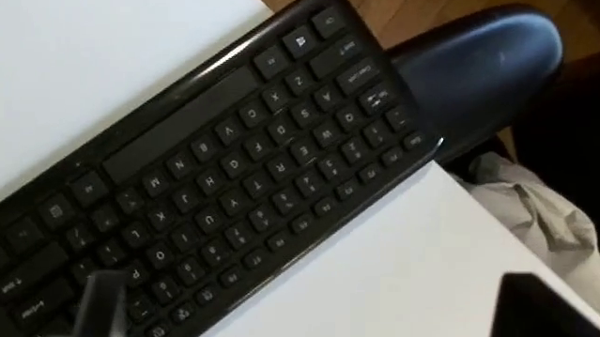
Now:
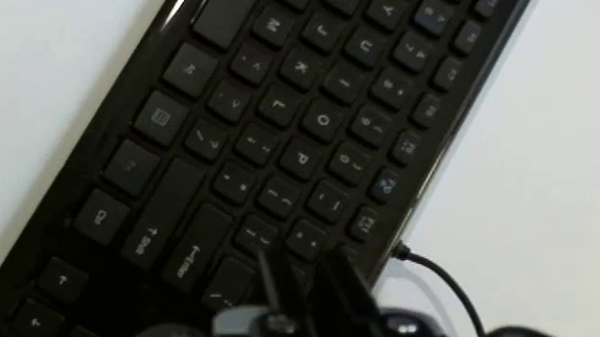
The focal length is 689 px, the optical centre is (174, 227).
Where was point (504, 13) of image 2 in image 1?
[311, 235]
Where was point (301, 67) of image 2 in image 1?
[160, 216]
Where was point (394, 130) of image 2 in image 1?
[204, 280]
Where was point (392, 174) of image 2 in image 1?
[189, 308]
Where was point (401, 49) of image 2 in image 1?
[230, 231]
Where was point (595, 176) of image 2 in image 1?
out of view
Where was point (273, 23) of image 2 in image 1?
[154, 182]
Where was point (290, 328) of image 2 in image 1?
on the gripper
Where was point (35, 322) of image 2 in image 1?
out of view
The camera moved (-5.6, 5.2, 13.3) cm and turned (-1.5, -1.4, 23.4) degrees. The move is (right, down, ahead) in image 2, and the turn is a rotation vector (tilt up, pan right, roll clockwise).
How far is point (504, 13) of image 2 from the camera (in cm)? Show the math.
Same point in image 1: (311, 235)
Lens distortion: small
Corrected for the turn = (311, 235) rotated by (1.5, 1.4, -23.4) degrees = (316, 159)
Parallax in x = 316 − 504 = -188 px
Pixels from centre = 316 − 174 = 142 px
Depth = (focal length × move right − pixels from centre × move ahead) ÷ parallax = (689 × (-5.6) − 142 × 13.3) ÷ (-188) = (-3858.4 − 1888.6) ÷ (-188) = -5747 ÷ (-188) = 30.6 cm
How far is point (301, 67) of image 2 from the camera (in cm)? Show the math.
Same point in image 1: (160, 216)
Lens distortion: small
Corrected for the turn = (160, 216) rotated by (1.5, 1.4, -23.4) degrees = (170, 202)
Parallax in y = 202 − 67 = 135 px
Pixels from centre = 202 − 227 = -25 px
Depth = (focal length × move down − pixels from centre × move ahead) ÷ parallax = (689 × 5.2 − (-25) × 13.3) ÷ 135 = (3582.8 − (-332.5)) ÷ 135 = 3915.3 ÷ 135 = 29.0 cm
